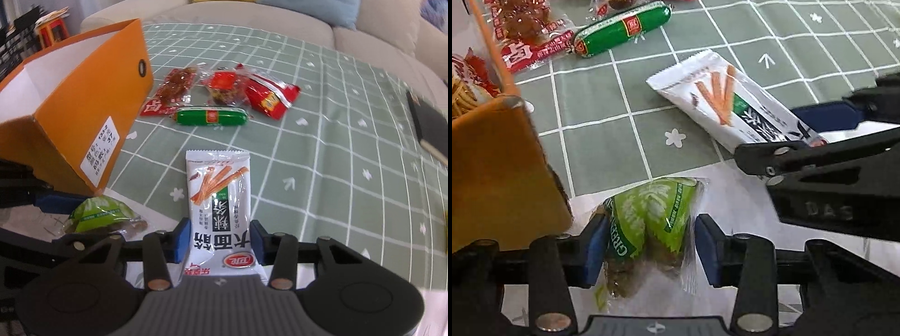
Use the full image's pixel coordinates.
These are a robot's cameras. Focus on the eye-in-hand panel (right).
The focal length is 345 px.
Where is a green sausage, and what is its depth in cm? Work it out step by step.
Pixel: (623, 28)
Opposite edges: (615, 14), (627, 42)
Size in the image = sqrt((627 - 615)^2 + (42 - 14)^2) = 30 px
True size: about 2.3 cm
Distance from the camera = focal length * true size / size in the image = 345 * 2.3 / 30 = 26.4 cm
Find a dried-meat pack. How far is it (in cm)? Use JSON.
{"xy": [523, 14], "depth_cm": 26.6}
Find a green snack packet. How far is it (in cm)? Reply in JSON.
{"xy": [653, 214], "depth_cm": 13.6}
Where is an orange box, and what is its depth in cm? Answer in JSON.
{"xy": [469, 127], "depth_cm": 8.8}
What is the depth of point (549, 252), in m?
0.09
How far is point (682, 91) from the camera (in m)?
0.22
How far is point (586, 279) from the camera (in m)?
0.09
